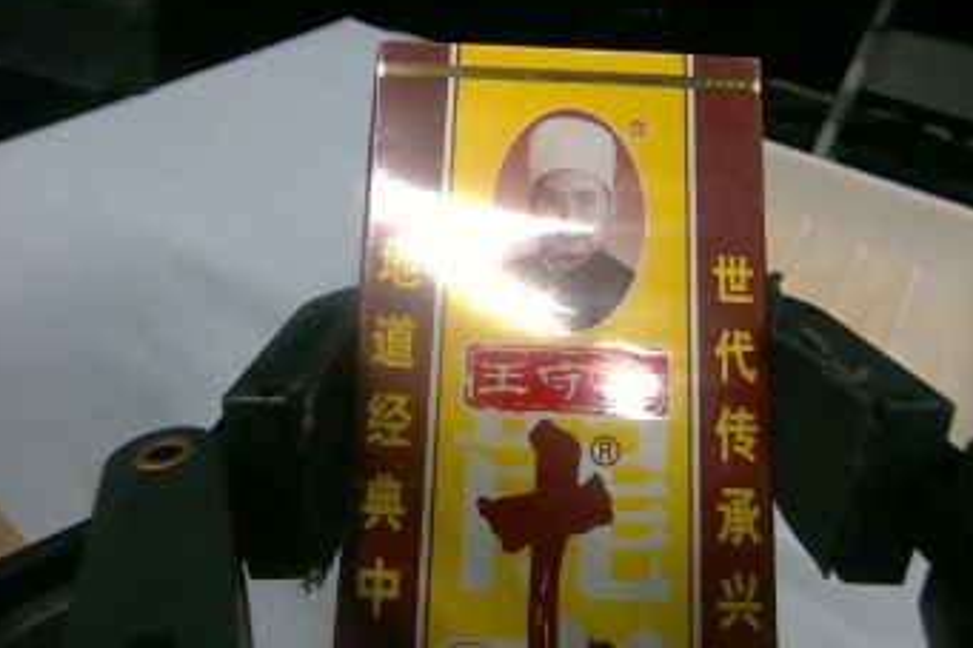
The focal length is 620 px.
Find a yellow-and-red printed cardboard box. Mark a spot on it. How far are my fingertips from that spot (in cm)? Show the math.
Where the fingertips would meet: pixel (538, 341), depth: about 11.2 cm
Yellow-and-red printed cardboard box: pixel (563, 455), depth: about 8.3 cm
Ahead = object depth - fingertip depth = 8.3 - 11.2 = -2.9 cm
Right of the fingertips: about 0.1 cm
Down from the fingertips: about 1.4 cm
Total distance = sqrt(ahead^2 + right^2 + down^2) = sqrt((-2.9)^2 + 0.1^2 + 1.4^2) = 3.2 cm
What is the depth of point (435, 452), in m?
0.083
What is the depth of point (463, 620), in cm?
8.0
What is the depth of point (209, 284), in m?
0.360
